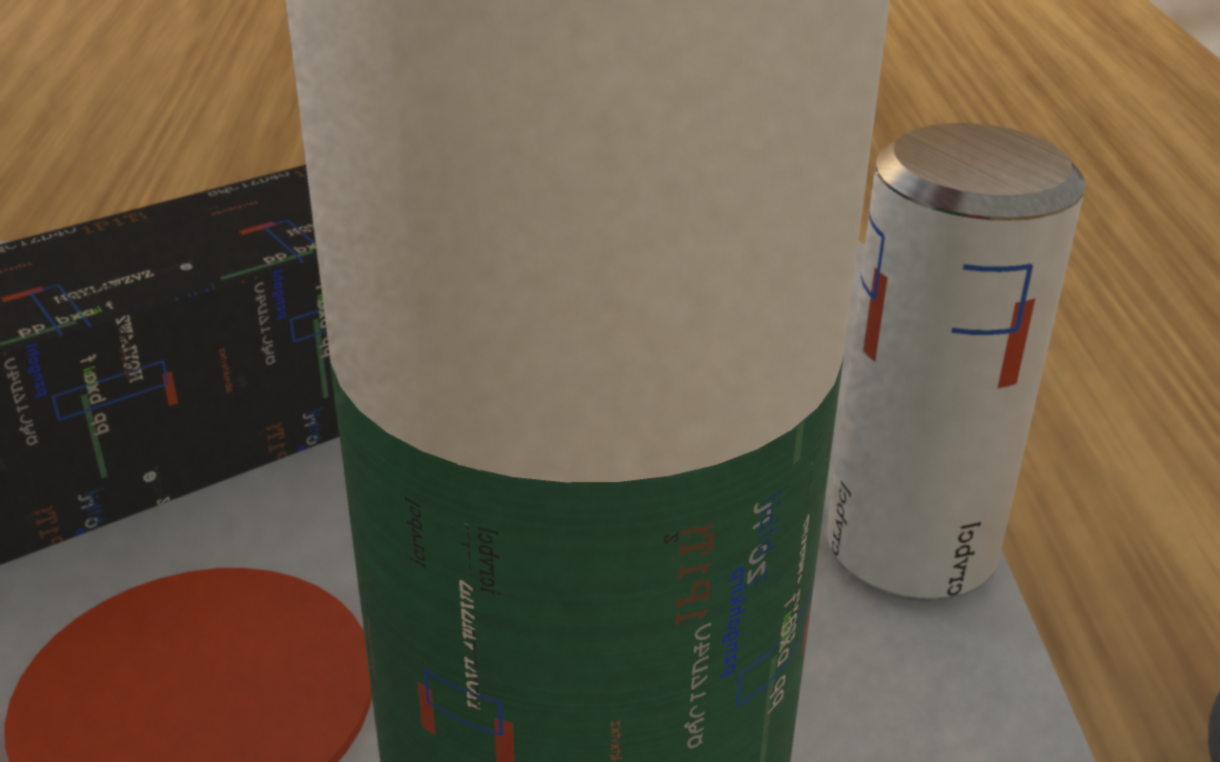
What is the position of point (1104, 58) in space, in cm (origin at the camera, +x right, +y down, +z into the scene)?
(29.6, -19.3, 79.4)

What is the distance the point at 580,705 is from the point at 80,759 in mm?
183

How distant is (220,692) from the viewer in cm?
35.8

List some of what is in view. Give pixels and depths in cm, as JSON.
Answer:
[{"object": "can", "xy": [947, 352], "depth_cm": 34.5}]

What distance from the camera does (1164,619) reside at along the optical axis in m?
0.394

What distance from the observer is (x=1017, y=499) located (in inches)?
17.35

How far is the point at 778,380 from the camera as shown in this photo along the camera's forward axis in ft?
0.642

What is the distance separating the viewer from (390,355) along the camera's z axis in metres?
0.193

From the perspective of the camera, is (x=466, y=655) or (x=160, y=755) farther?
(x=160, y=755)

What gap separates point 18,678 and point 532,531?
0.770ft

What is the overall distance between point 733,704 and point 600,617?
0.124ft

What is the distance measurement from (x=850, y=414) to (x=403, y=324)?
217 mm

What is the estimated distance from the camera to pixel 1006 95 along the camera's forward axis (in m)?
0.742

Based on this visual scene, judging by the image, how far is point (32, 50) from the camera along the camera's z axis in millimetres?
781

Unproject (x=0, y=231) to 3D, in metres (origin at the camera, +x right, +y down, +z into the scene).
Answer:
(-0.272, -0.067, 0.590)

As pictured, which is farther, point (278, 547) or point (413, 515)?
point (278, 547)

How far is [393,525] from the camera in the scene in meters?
0.213

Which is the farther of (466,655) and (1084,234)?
(1084,234)
